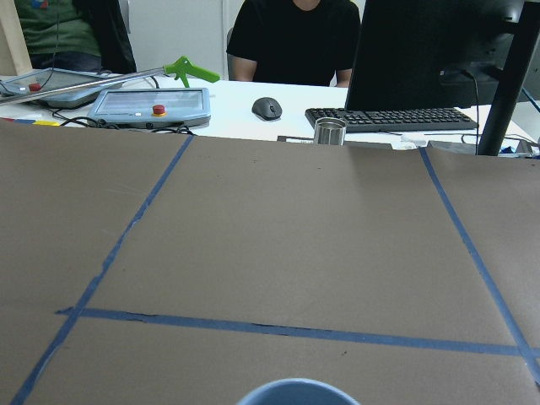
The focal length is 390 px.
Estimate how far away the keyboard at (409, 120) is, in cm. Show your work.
Physical span: about 43.7 cm
Edge pixels: (309, 120), (472, 120)
Span in pixels = 472 - 309 = 163 px
Distance = focal length * physical span / span in pixels = 390 * 43.7 / 163 = 104.6 cm
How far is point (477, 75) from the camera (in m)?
0.733
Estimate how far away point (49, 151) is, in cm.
61.8
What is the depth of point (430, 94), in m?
0.736
